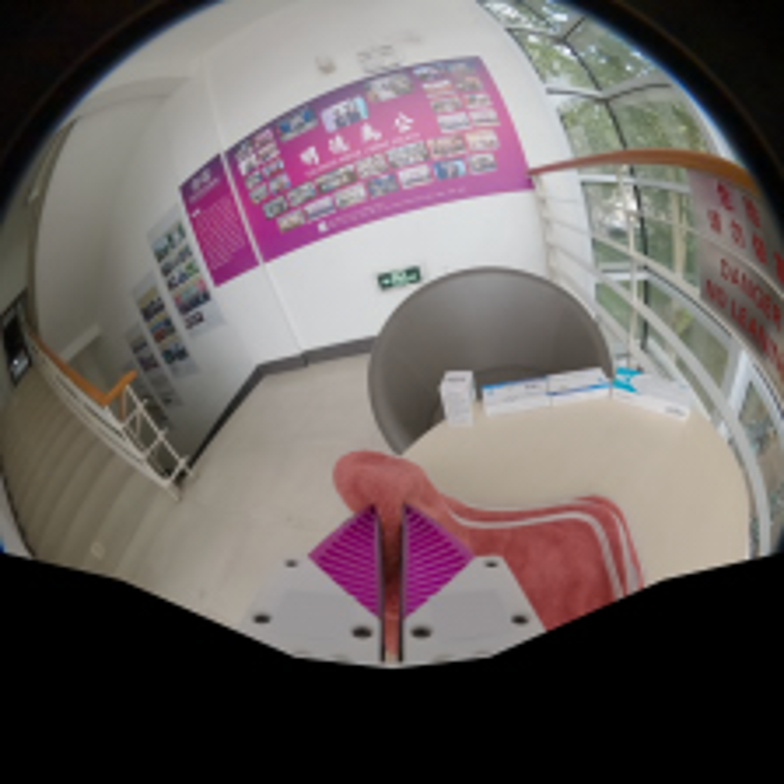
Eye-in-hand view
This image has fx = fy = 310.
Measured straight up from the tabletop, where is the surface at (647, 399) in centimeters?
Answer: roughly 1.5 centimetres
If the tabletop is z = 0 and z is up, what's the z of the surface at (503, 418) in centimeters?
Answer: roughly 0.0 centimetres
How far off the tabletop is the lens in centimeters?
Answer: roughly 32.2 centimetres
